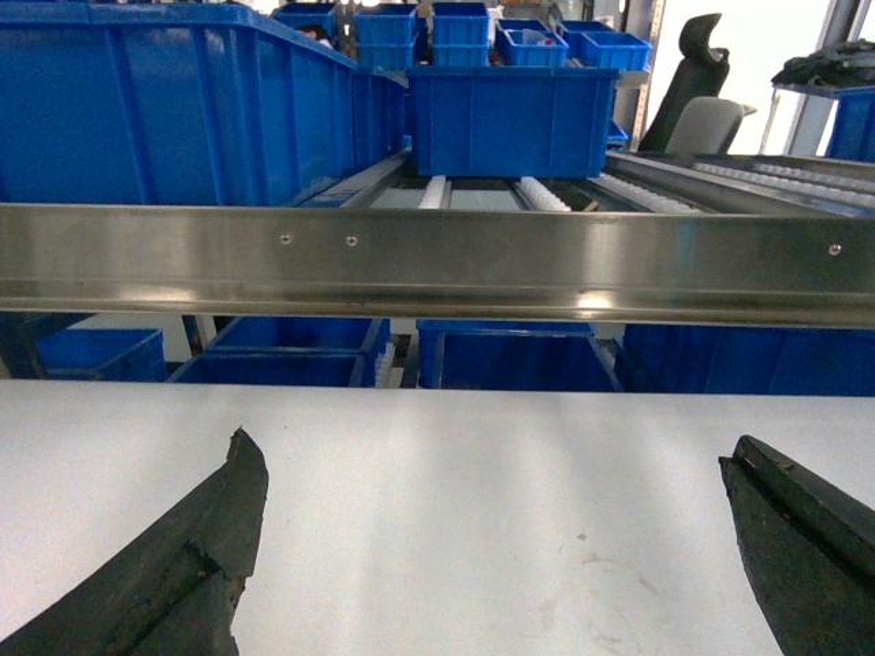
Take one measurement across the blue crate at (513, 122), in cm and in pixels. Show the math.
Actual size ≈ 31.3 cm
Endpoints: (414, 122), (609, 122)
Apparent size = 609 - 414 = 195 px
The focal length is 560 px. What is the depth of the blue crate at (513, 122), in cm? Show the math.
Distance from the camera = focal length × actual size / apparent size = 560 × 31.3 / 195 = 89.9 cm
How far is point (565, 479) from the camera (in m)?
0.456
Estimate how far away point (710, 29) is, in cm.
166.0
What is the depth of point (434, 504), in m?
0.426
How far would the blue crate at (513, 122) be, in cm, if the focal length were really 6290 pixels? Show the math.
Distance from the camera = focal length × actual size / apparent size = 6290 × 31.3 / 195 = 1009.6 cm
